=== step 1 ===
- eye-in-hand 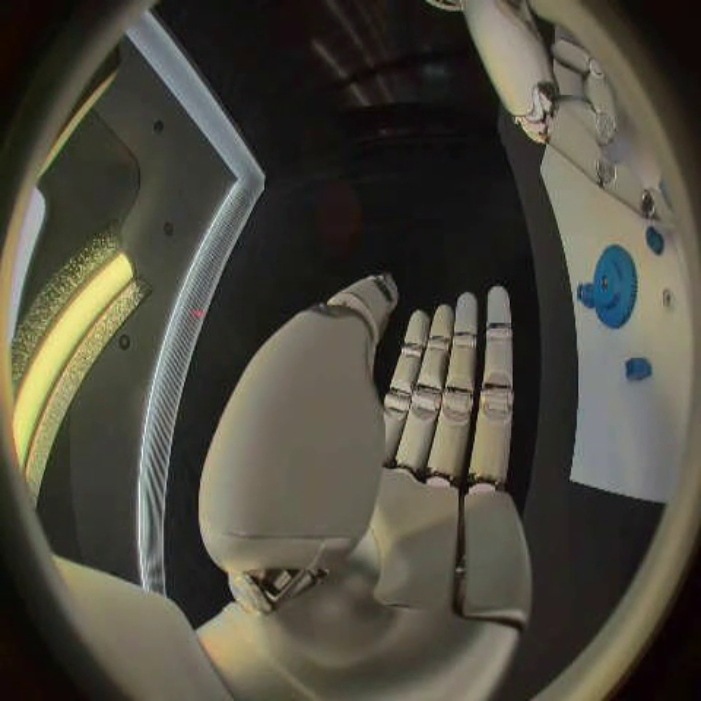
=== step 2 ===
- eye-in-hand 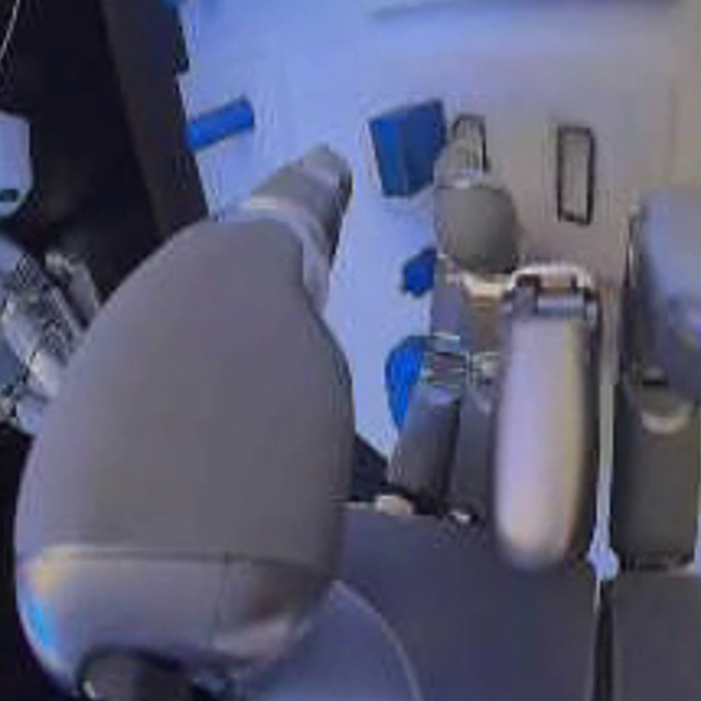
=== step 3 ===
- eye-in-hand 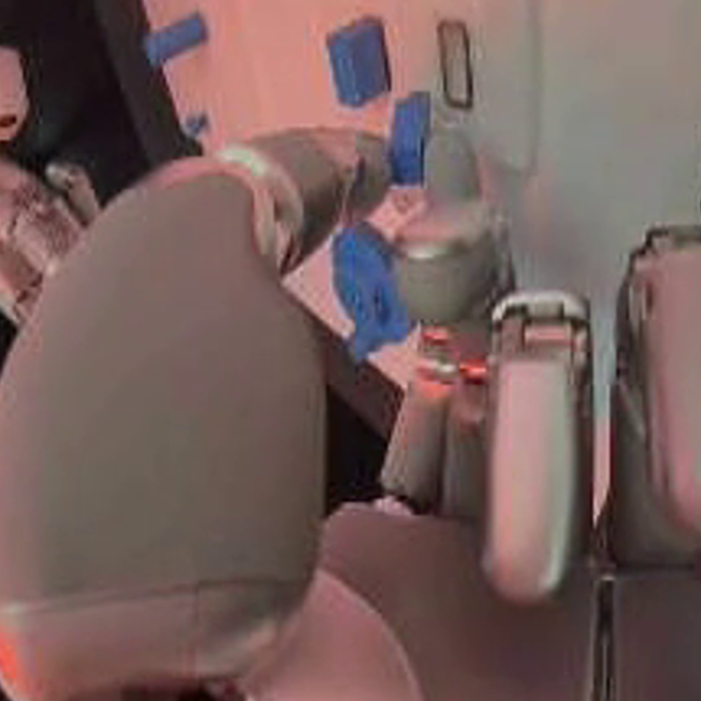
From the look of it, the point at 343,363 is 39 cm from the camera.
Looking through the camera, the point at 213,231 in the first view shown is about 123 cm away.
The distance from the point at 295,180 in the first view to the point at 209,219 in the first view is 76 cm.
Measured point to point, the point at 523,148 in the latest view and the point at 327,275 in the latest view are 19 cm apart.
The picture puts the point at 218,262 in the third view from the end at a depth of 126 cm.
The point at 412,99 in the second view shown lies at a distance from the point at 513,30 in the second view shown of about 5 cm.
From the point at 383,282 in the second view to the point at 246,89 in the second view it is 12 cm.
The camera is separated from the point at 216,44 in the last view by 23 cm.
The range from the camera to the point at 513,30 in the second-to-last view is 11 cm.
